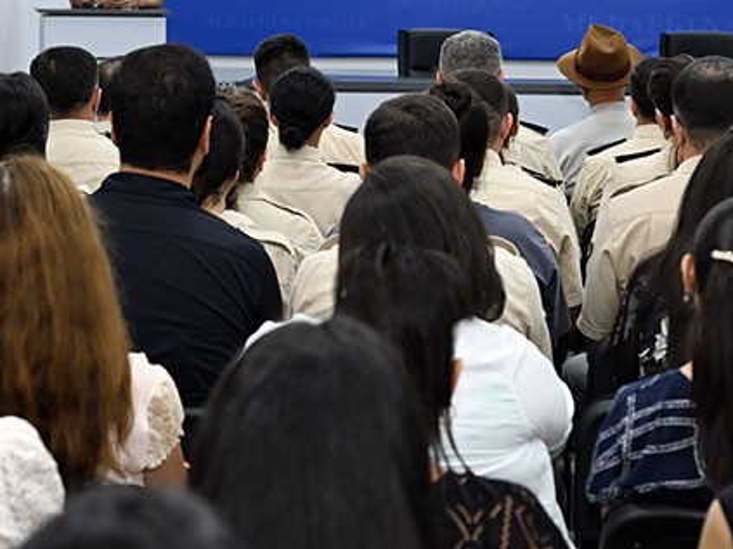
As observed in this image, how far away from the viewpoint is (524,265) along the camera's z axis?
3.79m

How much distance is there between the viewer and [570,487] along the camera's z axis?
3.87 meters

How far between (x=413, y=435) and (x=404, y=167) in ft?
4.77

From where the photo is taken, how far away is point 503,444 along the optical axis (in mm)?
2611

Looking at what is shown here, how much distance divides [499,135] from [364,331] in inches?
154

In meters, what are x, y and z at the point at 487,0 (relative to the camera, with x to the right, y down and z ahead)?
(0.74, -1.66, 11.94)

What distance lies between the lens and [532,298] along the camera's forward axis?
148 inches

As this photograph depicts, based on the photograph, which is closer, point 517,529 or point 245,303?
point 517,529

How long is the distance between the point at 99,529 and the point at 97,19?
353 inches

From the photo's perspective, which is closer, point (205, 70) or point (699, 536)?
point (699, 536)

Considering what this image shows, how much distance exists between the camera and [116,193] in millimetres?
3697

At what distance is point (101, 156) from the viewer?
5.22m

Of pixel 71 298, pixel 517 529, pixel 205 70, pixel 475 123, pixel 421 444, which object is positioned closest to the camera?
pixel 421 444

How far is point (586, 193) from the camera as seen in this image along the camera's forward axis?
5.77 meters

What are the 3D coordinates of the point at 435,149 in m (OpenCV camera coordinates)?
(0.15, -0.26, 4.17)

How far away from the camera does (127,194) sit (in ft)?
12.1

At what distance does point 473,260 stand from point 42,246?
2.26ft

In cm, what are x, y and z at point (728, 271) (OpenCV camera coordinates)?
(49, -1, 268)

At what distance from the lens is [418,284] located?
2270 millimetres

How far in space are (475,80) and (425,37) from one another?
4740mm

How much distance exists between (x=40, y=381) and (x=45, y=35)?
730 centimetres

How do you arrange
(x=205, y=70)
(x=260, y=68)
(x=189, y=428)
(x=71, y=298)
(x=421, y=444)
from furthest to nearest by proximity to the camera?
(x=260, y=68), (x=205, y=70), (x=189, y=428), (x=71, y=298), (x=421, y=444)

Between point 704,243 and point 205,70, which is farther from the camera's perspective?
point 205,70
